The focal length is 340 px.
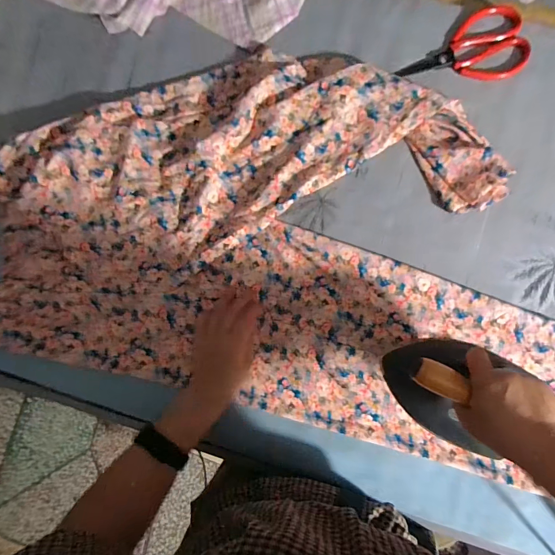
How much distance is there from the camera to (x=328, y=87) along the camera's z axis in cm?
50.6

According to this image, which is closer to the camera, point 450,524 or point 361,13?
point 450,524

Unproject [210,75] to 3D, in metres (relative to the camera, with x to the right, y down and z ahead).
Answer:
(-0.099, -0.290, 0.549)

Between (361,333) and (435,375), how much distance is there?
0.419ft

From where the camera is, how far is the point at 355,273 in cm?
49.4

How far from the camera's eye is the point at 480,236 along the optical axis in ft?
1.600

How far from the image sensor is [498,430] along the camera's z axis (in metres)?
0.321

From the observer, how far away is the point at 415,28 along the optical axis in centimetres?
53.2

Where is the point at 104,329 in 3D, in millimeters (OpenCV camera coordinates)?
(-261, 81, 511)

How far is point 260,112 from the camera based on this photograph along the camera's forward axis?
1.752 feet

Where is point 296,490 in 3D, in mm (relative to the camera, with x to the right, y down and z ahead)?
(24, 266, 393)

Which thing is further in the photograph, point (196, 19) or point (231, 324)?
point (196, 19)

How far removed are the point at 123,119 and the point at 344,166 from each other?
13.16 inches

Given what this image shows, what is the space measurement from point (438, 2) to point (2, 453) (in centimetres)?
186.0

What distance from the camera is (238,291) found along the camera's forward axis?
0.499 meters

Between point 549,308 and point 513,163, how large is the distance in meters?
0.204

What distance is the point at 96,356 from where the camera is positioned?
499mm

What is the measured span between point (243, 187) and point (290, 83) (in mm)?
154

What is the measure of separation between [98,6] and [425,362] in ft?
2.230

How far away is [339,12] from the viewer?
1.775 feet
